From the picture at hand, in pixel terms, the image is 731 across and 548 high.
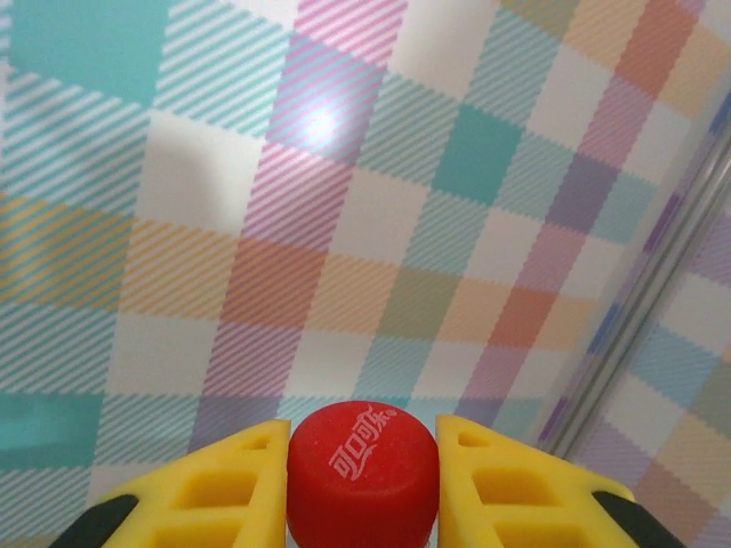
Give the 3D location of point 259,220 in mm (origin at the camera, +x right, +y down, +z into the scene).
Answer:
(-89, -49, 405)

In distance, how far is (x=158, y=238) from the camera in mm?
376

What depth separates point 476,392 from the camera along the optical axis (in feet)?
2.074

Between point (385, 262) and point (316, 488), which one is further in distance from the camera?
point (385, 262)

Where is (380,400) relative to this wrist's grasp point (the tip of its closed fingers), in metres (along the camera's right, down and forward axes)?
(0.027, 0.121, 0.469)

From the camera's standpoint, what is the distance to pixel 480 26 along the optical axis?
1.356 ft

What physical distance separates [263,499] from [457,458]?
3.1 cm

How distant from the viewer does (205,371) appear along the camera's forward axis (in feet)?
1.461

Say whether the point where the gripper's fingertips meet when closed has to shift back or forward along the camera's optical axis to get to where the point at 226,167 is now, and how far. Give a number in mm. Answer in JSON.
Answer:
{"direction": "forward", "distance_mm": 282}

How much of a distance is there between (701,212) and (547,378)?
12.48 inches

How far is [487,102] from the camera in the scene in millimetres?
448

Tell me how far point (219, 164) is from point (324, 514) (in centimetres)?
34.4

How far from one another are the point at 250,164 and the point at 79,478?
35.4 cm

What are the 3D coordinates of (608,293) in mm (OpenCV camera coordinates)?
(369, 27, 659)

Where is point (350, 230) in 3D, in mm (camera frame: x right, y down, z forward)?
(-9, -45, 446)

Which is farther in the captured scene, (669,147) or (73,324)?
(669,147)

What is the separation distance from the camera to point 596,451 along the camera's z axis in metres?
0.721

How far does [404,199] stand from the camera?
1.496 feet

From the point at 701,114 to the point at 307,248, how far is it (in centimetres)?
55.2

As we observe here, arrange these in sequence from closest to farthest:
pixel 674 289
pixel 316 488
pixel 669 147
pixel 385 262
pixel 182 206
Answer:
1. pixel 316 488
2. pixel 182 206
3. pixel 385 262
4. pixel 669 147
5. pixel 674 289

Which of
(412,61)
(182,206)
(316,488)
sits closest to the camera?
(316,488)

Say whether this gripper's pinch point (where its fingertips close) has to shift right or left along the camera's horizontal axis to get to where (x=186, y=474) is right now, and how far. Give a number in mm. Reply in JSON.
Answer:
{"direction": "left", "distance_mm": 28}

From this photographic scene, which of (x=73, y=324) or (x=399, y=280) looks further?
(x=399, y=280)

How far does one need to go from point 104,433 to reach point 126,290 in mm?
155

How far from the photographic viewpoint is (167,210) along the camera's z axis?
1.213ft

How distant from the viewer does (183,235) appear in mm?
383

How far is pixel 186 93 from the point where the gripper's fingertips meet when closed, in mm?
331
